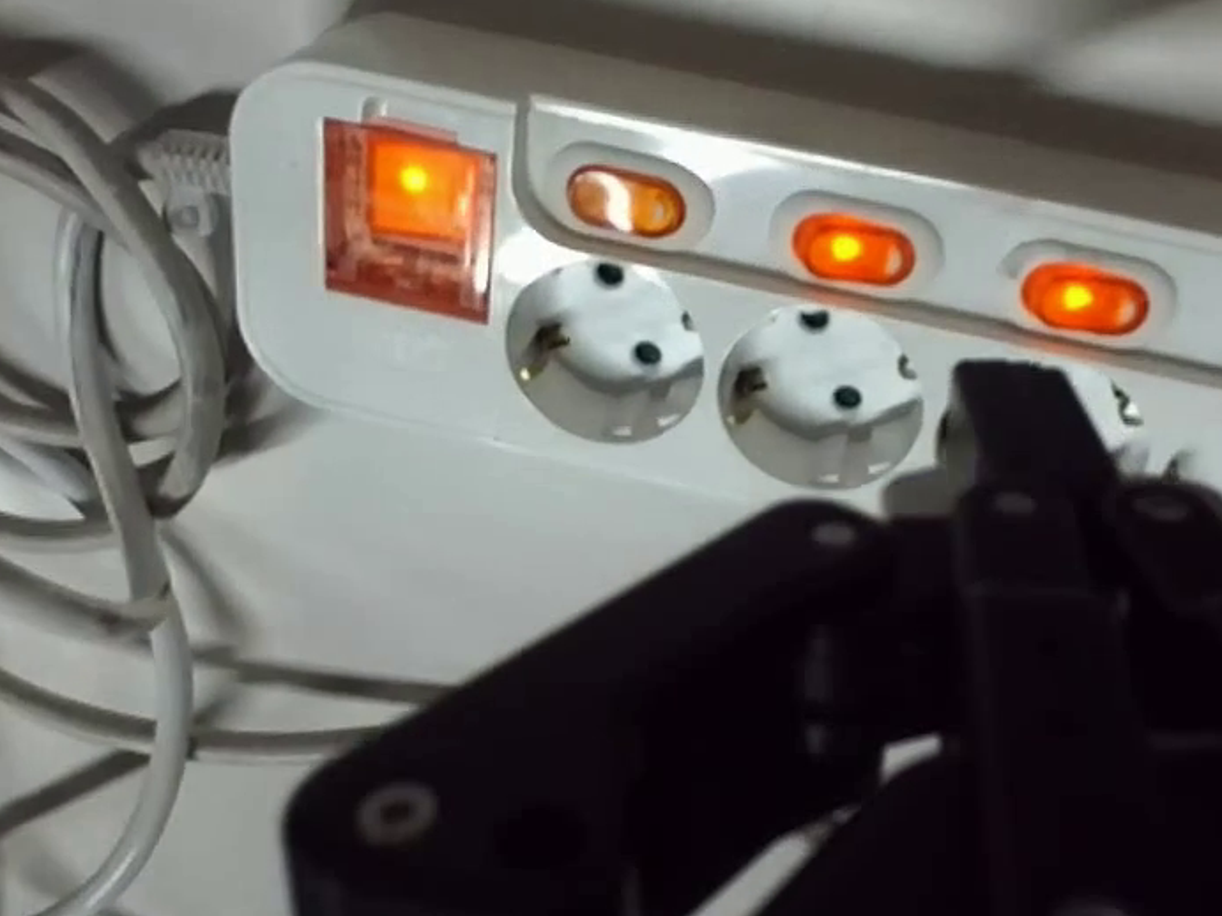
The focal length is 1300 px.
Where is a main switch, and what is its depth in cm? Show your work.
Position in the image: (420, 202)
Edges: (323, 214), (493, 226)
Apparent span = √((493 - 323)² + (226 - 214)²) = 170 px
Physical span ≈ 3.3 cm
Distance = focal length × physical span / apparent span = 1300 × 3.3 / 170 = 25.2 cm
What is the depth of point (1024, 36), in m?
0.248
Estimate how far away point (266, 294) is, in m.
0.251
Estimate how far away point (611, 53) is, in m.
0.262
